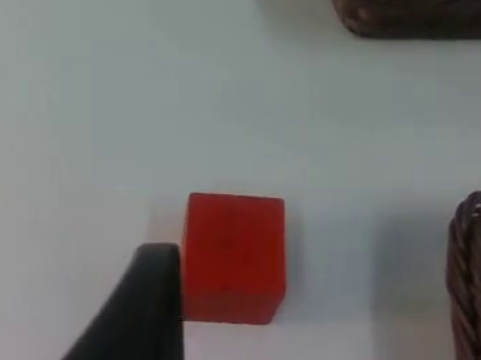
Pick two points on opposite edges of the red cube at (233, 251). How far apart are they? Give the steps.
True size ≈ 6.5 cm
Edge pixels: (233, 196), (233, 323)
Apparent size = 323 − 196 = 127 px
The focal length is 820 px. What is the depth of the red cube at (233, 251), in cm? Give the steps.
Distance from the camera = focal length × true size / apparent size = 820 × 6.5 / 127 = 42.0 cm
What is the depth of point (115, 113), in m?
0.488
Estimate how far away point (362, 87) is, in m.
0.514
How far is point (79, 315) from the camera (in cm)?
41.7
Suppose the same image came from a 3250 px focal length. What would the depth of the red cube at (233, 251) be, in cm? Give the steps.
Distance from the camera = focal length × true size / apparent size = 3250 × 6.5 / 127 = 166.3 cm
